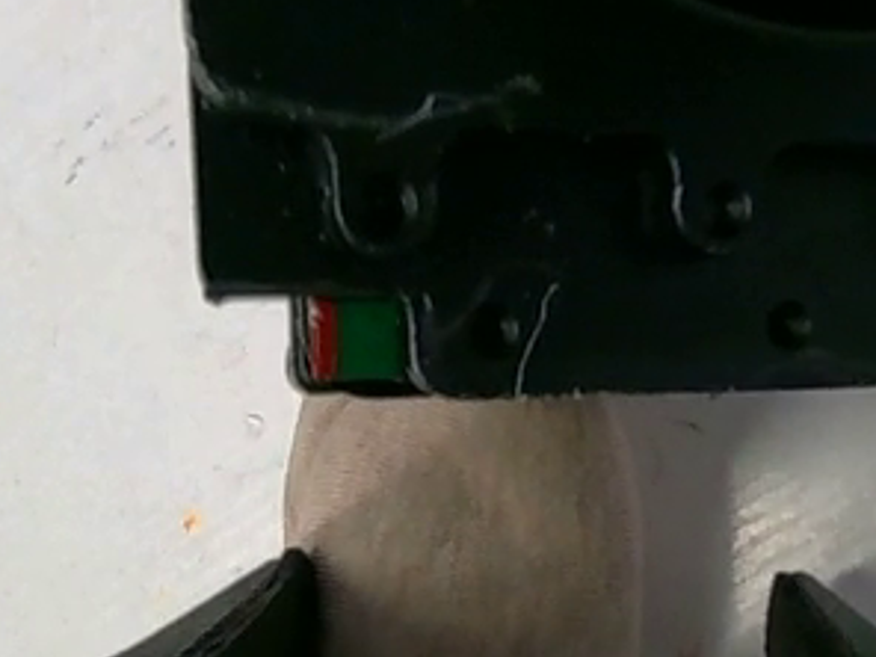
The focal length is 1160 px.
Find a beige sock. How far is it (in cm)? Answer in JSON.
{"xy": [463, 525], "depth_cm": 14.0}
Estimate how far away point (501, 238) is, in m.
0.071
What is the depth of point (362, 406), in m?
0.150
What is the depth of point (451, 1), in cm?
6.5
